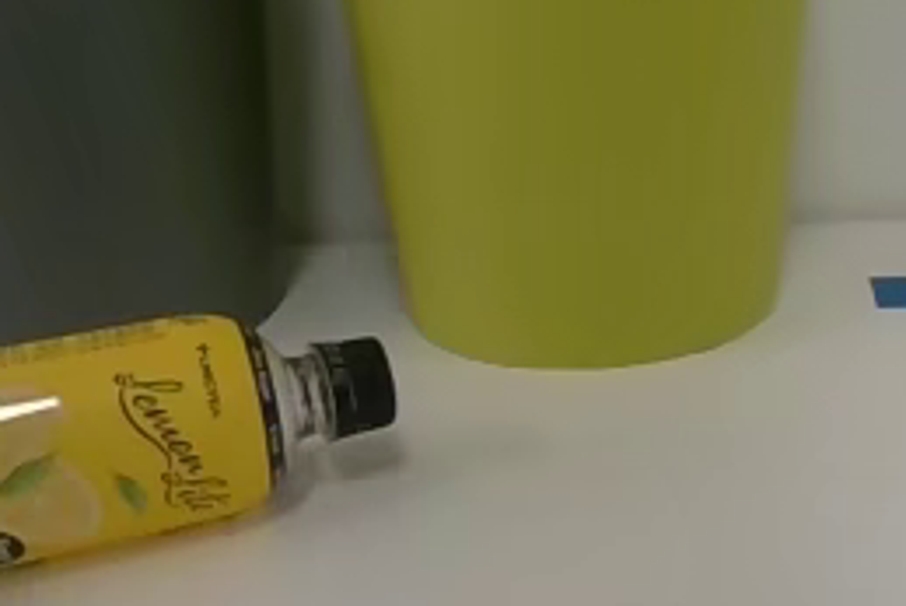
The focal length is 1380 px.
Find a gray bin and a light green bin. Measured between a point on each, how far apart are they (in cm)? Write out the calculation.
Gray bin: at (22, 43), depth ≈ 48.0 cm
Light green bin: at (578, 43), depth ≈ 46.4 cm
Gap in the image plane ≈ 19.5 cm
Depth gap = 48.0 - 46.4 = 1.6 cm
Straight-line distance = sqrt(gap in the image plane^2 + depth gap^2) = sqrt(19.5^2 + 1.6^2) = 19.6 cm
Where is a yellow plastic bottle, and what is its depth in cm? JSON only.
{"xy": [22, 460], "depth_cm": 38.2}
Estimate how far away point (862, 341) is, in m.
0.540
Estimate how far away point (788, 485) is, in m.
0.434
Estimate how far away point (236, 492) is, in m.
0.412
